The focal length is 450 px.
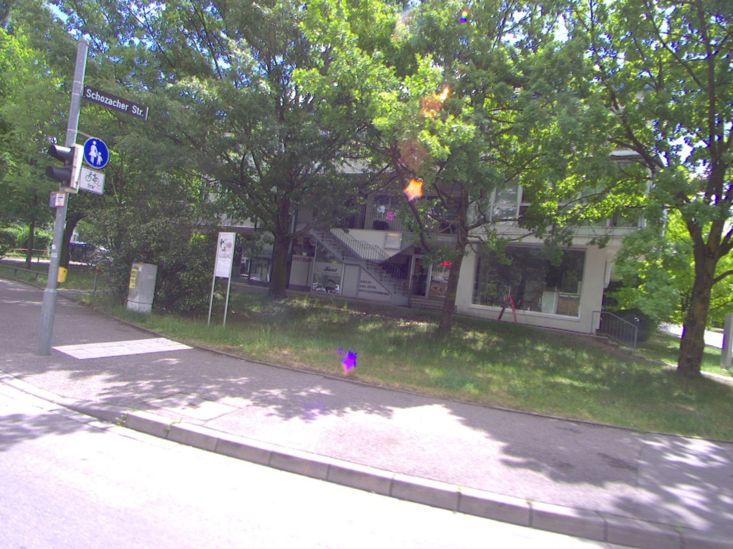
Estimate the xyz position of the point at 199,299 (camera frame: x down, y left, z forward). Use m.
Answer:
(0.58, 4.02, 10.79)

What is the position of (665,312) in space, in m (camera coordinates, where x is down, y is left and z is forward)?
(0.58, -4.73, 7.18)

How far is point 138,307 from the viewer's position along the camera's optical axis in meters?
9.88

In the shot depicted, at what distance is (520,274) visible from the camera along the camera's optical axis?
101 feet

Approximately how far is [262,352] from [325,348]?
1.54 m

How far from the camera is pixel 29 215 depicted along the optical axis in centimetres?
1724

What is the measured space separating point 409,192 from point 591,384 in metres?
5.19

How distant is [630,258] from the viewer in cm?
788

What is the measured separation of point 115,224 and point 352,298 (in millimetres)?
14594

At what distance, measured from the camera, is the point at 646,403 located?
7.61 metres

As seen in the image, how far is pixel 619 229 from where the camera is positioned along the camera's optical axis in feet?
57.0

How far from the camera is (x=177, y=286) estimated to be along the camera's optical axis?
441 inches

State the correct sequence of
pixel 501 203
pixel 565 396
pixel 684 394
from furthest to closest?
1. pixel 501 203
2. pixel 684 394
3. pixel 565 396

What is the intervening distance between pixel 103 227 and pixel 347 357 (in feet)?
21.1

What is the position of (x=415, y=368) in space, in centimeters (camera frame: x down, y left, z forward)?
(162, -88, 805)

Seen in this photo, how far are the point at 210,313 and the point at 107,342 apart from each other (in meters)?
3.88

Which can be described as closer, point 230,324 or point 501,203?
point 230,324

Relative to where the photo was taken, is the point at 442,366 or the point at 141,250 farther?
the point at 141,250

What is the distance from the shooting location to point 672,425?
650cm

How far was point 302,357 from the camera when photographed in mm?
7664

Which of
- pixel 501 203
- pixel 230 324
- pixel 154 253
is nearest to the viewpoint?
pixel 154 253

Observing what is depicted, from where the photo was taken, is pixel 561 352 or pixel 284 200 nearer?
pixel 561 352

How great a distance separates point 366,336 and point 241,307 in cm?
532
